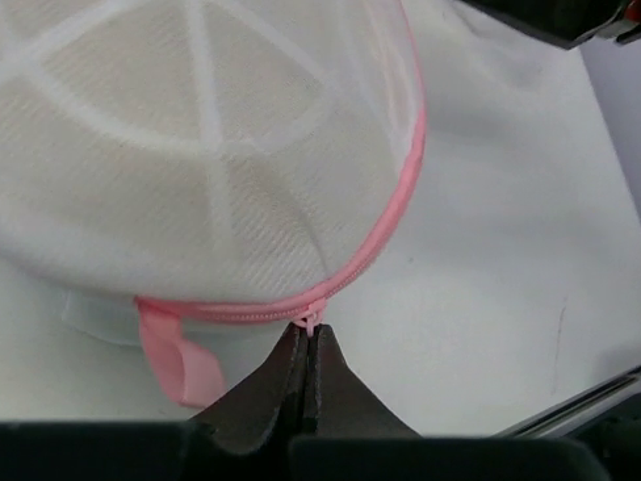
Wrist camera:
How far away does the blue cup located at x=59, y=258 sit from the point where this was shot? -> not visible
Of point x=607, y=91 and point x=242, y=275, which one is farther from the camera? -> point x=607, y=91
